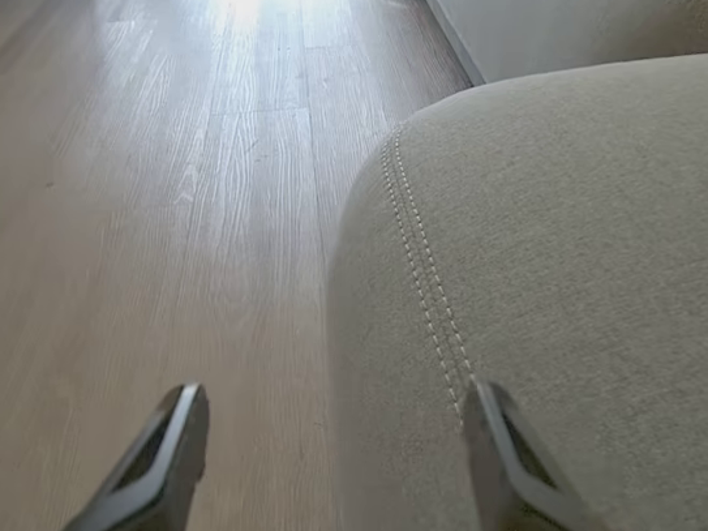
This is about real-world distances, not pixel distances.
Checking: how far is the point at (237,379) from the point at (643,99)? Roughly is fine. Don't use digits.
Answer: Four hundred fifty-three millimetres.
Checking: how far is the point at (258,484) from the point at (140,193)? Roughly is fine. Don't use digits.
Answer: Five hundred thirty-nine millimetres.
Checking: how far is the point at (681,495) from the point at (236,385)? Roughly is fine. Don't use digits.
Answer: Five hundred fifteen millimetres.
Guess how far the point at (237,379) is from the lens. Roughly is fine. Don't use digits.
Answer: Six hundred thirty-nine millimetres.
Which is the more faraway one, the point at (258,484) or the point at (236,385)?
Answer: The point at (236,385).
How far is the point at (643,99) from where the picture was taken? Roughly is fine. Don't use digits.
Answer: Three hundred sixteen millimetres.
